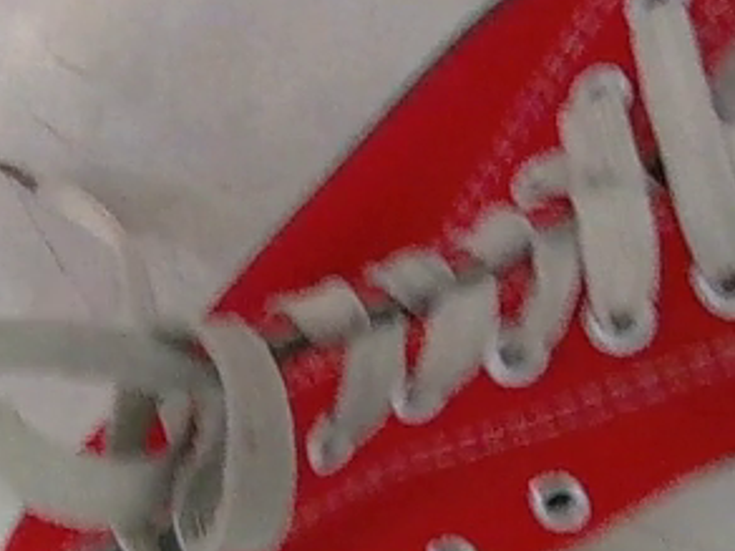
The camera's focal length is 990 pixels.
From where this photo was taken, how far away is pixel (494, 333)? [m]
roughly 0.144 m
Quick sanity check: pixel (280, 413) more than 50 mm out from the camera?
yes
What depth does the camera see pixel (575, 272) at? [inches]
roughly 5.7 in
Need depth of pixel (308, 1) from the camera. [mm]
roughly 219 mm
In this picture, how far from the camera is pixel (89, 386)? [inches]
roughly 9.2 in
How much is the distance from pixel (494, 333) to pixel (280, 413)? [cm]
roughly 3.3 cm
